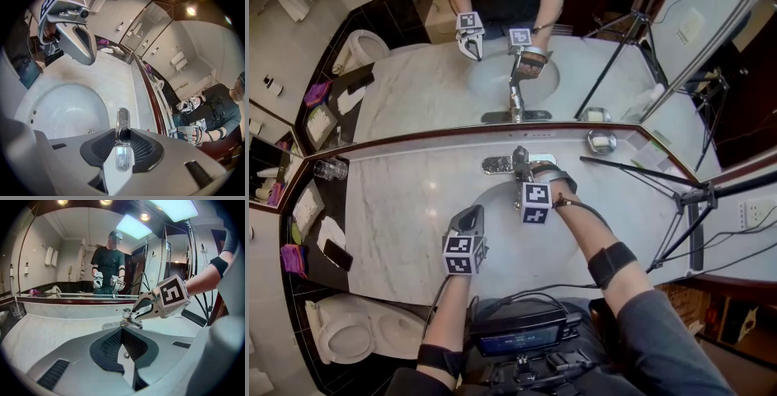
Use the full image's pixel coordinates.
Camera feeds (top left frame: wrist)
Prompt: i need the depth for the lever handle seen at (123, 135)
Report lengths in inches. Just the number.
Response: 3.9

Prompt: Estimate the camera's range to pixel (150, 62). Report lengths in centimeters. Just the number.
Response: 112.1

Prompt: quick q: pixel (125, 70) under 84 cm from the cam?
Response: Yes

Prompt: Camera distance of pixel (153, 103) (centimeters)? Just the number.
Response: 23.8

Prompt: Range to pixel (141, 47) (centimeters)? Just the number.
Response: 89.7

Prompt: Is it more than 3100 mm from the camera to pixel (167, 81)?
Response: No

